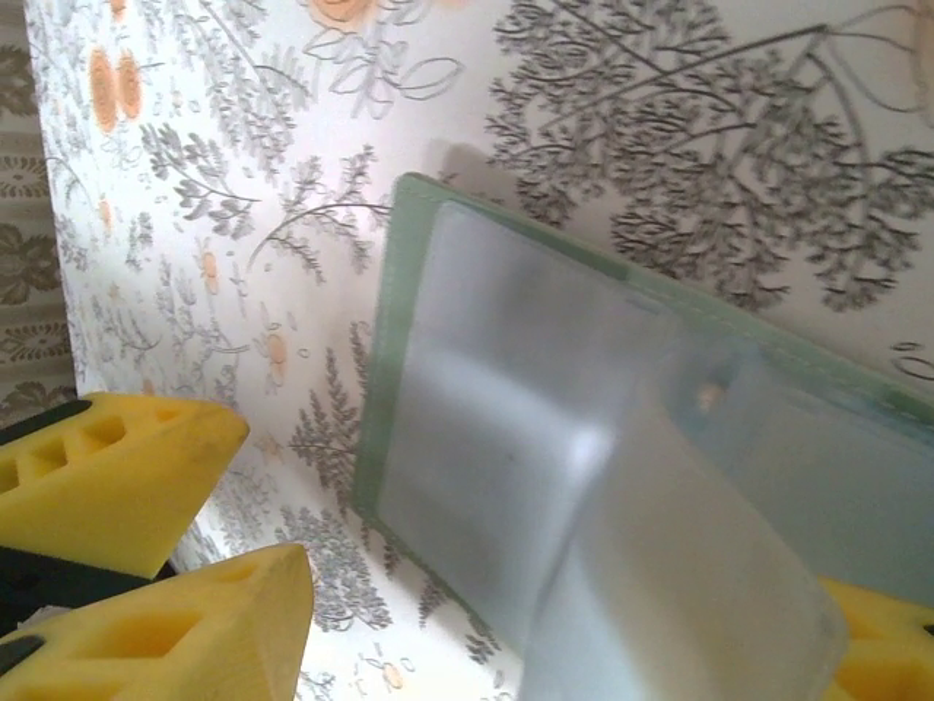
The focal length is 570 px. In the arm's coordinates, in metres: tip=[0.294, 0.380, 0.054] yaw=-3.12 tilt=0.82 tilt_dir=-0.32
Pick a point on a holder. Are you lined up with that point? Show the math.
Holder: at (672, 584)
Spot straight below the gripper: (585, 505)
Gap right in the image ≈ 0.027 m
Gap up in the image ≈ 0.002 m
Image right, in the arm's axes = (cos(yaw), sin(yaw)) = (cos(-3.12), sin(-3.12)) = (-1.000, -0.022)
Image up, in the arm's axes = (-sin(yaw), cos(yaw)) = (0.022, -1.000)
Move = gap right × image right + gap up × image up = 0.027 × (-1.000, -0.022) + 0.002 × (0.022, -1.000) = (-0.027, -0.003) m
Goal = tip + move = (0.294, 0.380) + (-0.027, -0.003) = (0.267, 0.377) m
Length of the move = √((-0.027)² + (-0.003)²) = 0.027 m
Lined up (within 0.02 m)? 0.027 ≥ 0.02, so no
